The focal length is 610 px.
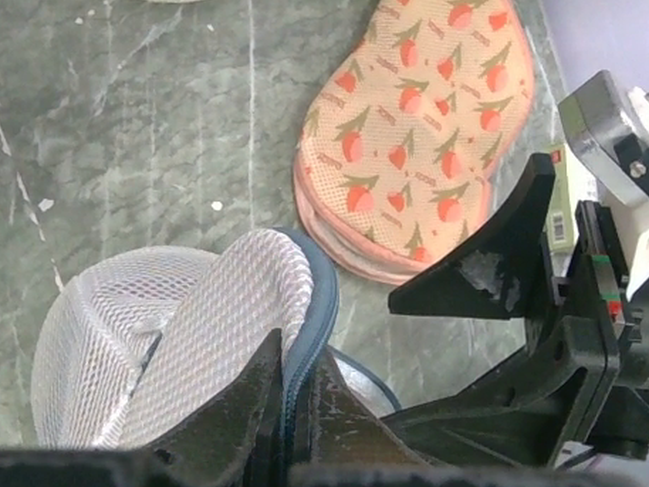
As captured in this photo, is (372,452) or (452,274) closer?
(372,452)

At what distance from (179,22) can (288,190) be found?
14.1 cm

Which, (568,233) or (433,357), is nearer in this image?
(568,233)

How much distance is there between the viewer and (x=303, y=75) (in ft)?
1.62

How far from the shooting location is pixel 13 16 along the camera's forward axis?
0.37m

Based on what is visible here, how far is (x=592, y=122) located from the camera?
222mm

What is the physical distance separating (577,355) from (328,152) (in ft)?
0.92

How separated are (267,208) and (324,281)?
310mm

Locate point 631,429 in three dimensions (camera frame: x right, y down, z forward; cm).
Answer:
(24.1, 14.6, 47.1)

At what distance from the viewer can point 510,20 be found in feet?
1.95

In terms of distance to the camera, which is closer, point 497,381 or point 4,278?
point 497,381

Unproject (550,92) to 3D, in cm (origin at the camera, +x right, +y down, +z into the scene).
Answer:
(25.7, -17.1, 70.2)

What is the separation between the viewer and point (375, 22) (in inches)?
20.48

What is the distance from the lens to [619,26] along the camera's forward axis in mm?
706

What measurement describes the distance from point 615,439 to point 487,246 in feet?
0.88

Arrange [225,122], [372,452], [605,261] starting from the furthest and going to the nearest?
[225,122] → [605,261] → [372,452]

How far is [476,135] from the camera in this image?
1.859ft

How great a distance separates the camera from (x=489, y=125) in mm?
577

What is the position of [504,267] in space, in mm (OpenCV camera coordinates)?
(97, 13, 328)

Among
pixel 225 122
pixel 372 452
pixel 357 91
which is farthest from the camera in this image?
pixel 357 91

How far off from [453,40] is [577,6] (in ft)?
0.85

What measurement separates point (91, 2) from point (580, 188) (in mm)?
319

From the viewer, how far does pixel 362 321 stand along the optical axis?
49.1cm
